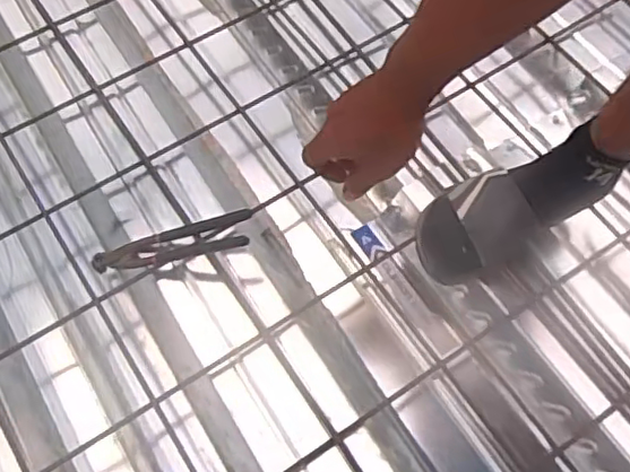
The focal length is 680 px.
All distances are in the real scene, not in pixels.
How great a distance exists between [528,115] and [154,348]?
661 mm

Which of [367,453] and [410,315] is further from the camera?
[410,315]

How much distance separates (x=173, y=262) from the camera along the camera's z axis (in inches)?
34.29

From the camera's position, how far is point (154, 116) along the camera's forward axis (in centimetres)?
100.5

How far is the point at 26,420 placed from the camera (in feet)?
2.639

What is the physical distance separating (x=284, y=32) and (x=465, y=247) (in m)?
0.494

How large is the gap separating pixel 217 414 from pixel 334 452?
149 mm

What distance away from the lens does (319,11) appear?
109.2 cm

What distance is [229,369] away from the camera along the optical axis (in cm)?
82.4

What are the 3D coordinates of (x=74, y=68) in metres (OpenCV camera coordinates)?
(-0.374, -0.261, 1.050)

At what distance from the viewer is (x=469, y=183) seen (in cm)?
83.9

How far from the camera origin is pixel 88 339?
35.87 inches

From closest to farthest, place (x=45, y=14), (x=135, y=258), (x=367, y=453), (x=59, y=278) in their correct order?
(x=367, y=453) < (x=135, y=258) < (x=59, y=278) < (x=45, y=14)

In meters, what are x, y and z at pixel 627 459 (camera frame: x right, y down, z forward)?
(0.356, 0.254, 0.770)

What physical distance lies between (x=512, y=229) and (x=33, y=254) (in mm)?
663

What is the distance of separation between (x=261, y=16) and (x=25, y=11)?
388 millimetres

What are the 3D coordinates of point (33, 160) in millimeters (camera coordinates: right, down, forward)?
(-434, -116, 1043)

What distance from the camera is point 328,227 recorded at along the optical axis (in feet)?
3.053

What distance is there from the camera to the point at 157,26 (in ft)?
3.801

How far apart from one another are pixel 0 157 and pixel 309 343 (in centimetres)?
54.9

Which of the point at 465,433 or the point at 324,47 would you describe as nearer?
the point at 465,433

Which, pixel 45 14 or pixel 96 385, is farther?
pixel 45 14

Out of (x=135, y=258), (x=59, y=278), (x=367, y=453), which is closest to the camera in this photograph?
(x=367, y=453)
